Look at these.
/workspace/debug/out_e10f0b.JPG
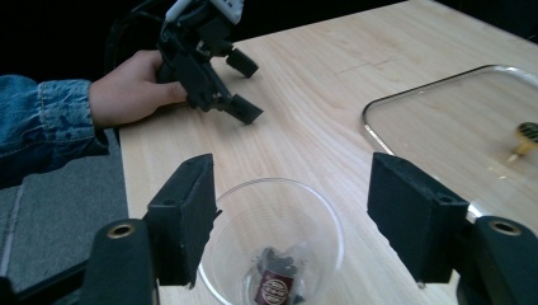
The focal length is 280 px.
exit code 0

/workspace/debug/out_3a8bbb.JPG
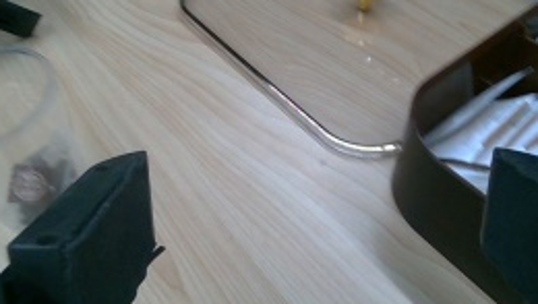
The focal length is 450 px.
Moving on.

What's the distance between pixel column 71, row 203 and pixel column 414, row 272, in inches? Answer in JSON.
{"answer_in": 8.0}
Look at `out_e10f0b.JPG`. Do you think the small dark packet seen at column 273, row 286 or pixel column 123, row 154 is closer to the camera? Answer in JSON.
{"answer": "small dark packet seen at column 273, row 286"}
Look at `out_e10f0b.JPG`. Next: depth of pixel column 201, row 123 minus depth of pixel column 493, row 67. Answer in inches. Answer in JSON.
{"answer_in": -2.0}
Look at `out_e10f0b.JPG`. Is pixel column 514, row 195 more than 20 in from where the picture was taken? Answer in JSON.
{"answer": false}
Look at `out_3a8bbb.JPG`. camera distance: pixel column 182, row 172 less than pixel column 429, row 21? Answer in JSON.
{"answer": true}
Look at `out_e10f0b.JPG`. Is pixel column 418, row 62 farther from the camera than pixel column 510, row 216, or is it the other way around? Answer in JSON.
{"answer": "pixel column 418, row 62"}
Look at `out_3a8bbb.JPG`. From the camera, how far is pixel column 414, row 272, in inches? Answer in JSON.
{"answer_in": 9.3}
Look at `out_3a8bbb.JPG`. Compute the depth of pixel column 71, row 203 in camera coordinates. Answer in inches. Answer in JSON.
{"answer_in": 2.9}
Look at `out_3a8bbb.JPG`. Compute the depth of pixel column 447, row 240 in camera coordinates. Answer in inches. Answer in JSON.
{"answer_in": 9.0}
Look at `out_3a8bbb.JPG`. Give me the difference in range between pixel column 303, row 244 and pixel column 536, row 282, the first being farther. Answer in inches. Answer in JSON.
{"answer_in": 6.6}
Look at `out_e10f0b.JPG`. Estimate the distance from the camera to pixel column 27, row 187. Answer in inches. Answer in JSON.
{"answer_in": 42.5}
